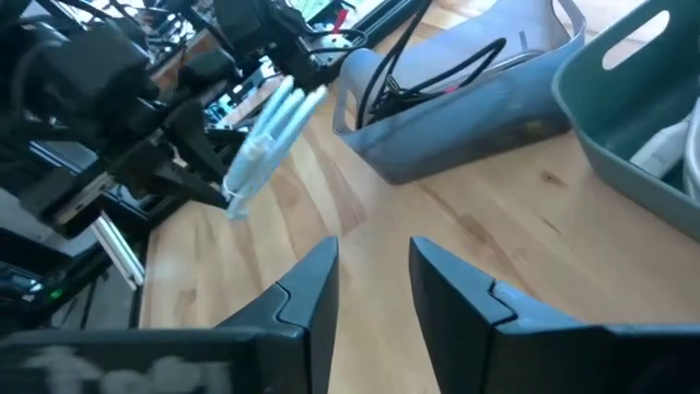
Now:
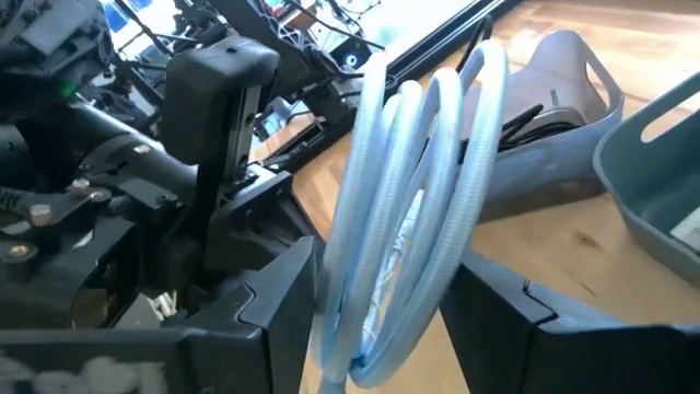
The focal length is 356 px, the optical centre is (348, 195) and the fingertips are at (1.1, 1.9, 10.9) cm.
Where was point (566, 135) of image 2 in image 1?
[526, 65]
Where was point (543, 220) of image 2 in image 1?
[508, 162]
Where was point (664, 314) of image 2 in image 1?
[627, 252]
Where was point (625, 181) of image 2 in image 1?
[587, 111]
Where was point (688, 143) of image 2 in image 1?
[651, 71]
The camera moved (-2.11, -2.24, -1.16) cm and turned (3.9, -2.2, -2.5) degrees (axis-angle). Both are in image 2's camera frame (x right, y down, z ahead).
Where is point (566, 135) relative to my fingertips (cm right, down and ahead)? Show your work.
Match in image 1: (526, 65)
Lens distortion: small
Corrected for the turn = (526, 65) rotated by (-3.9, 2.2, 2.5) degrees = (544, 98)
Shift in y = 98 - 135 = -37 px
Pixels from centre = 98 - 195 = -97 px
Depth = (focal length · move down - pixels from centre · move ahead) / shift = (356 · (-2.24) - (-97) · (-1.16)) / (-37) = (-797.44 - 112.52) / (-37) = -909.96 / (-37) = 24.6 cm
Right of the camera ≈ 15.3 cm
Down from the camera ≈ -4.2 cm
Offset = (right, down, depth) - fingertips = (15.3, -4.2, 24.6) - (1.1, 1.9, 10.9) = (14.2, -6.1, 13.7) cm
Between the fingers? no
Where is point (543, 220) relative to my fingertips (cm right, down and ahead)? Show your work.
Match in image 1: (508, 162)
Lens distortion: small
Corrected for the turn = (508, 162) rotated by (-3.9, 2.2, 2.5) degrees = (525, 193)
Shift in y = 193 - 220 = -27 px
Pixels from centre = 193 - 195 = -2 px
Depth = (focal length · move down - pixels from centre · move ahead) / shift = (356 · (-2.24) - (-2) · (-1.16)) / (-27) = (-797.44 - 2.32) / (-27) = -799.76 / (-27) = 29.6 cm
Right of the camera ≈ 16.4 cm
Down from the camera ≈ 2.1 cm
Offset = (right, down, depth) - fingertips = (16.4, 2.1, 29.6) - (1.1, 1.9, 10.9) = (15.3, 0.2, 18.7) cm
Between the fingers? no
